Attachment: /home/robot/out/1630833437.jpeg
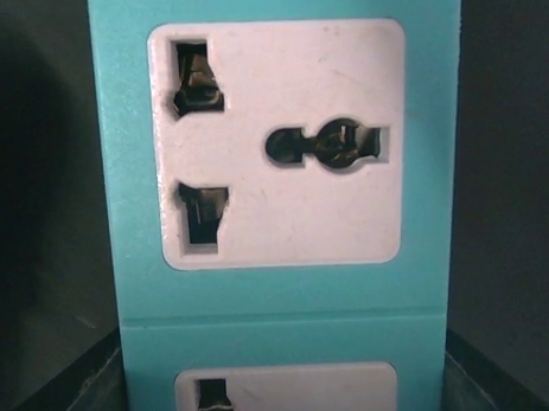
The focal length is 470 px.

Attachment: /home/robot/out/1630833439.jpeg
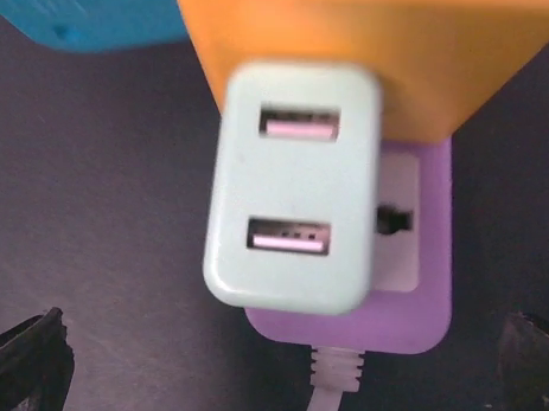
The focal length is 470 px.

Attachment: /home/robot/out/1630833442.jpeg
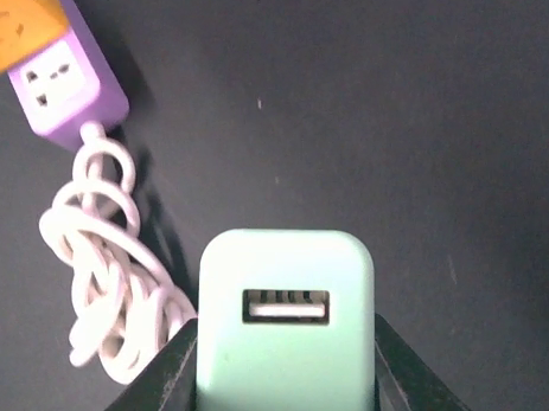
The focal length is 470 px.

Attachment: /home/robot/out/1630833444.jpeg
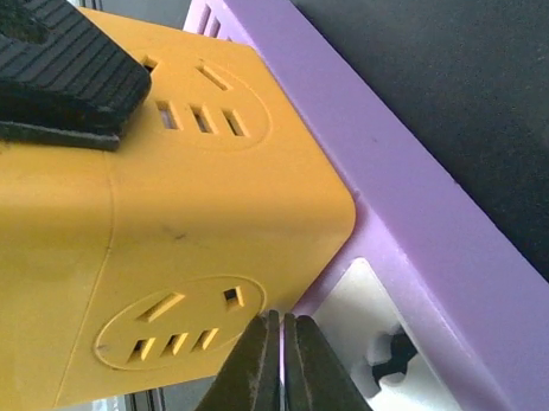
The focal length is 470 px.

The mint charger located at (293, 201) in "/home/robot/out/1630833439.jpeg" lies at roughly 6.8 cm from the camera.
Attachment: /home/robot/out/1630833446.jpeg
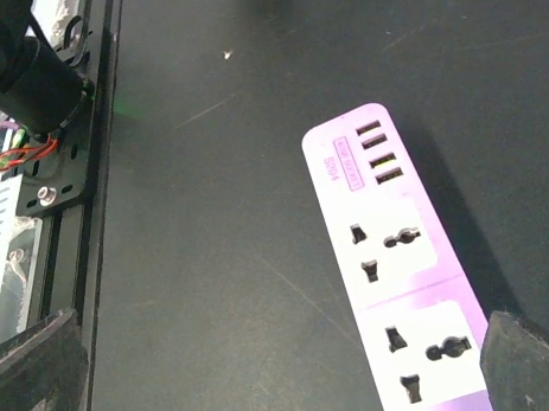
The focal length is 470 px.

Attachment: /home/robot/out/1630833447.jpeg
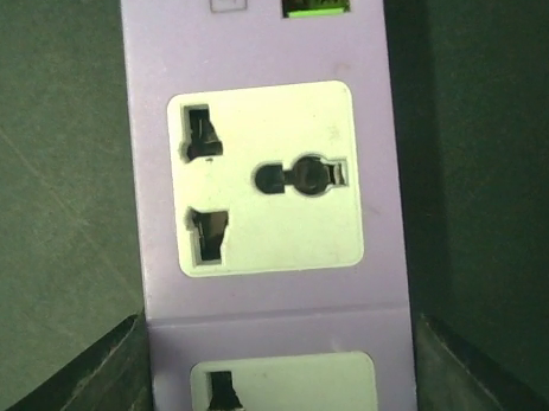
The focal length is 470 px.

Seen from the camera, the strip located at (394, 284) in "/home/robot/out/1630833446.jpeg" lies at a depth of 19.9 cm.
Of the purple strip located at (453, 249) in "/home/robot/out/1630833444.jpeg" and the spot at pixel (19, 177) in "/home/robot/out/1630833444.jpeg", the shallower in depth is the spot at pixel (19, 177) in "/home/robot/out/1630833444.jpeg".
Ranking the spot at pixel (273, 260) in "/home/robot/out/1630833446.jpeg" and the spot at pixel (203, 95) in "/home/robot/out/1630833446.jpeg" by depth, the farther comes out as the spot at pixel (203, 95) in "/home/robot/out/1630833446.jpeg".
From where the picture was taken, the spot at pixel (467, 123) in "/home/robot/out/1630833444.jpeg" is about 10.2 cm away.
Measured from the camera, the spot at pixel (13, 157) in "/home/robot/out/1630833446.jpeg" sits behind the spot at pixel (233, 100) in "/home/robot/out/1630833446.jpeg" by 5.7 cm.
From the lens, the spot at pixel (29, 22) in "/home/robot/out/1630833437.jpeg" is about 9.9 cm away.
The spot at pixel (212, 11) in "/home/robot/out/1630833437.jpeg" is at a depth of 6.2 cm.
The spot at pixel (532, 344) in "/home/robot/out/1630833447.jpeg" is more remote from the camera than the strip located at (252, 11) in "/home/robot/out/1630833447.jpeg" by 2.9 cm.
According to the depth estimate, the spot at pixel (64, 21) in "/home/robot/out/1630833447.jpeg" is 11.4 cm from the camera.
